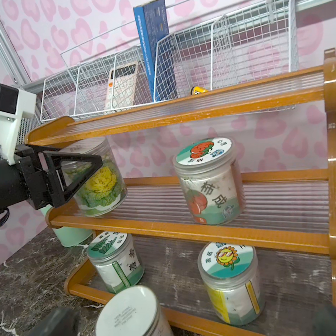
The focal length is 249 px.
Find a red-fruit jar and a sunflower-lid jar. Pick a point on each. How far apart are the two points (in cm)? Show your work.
Red-fruit jar: at (207, 183), depth: about 30.5 cm
Sunflower-lid jar: at (229, 283), depth: about 32.3 cm
Gap in the image plane: about 12.5 cm
Depth gap = 32.3 - 30.5 = 1.8 cm
Total distance = sqrt(gap in the image plane^2 + depth gap^2) = sqrt(12.5^2 + 1.8^2) = 12.6 cm
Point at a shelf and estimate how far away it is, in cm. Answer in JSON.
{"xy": [331, 150], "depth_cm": 30.5}
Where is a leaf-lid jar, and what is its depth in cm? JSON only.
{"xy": [115, 261], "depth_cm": 44.4}
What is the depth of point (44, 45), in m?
0.712
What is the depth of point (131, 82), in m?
0.539
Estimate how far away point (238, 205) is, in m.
0.332
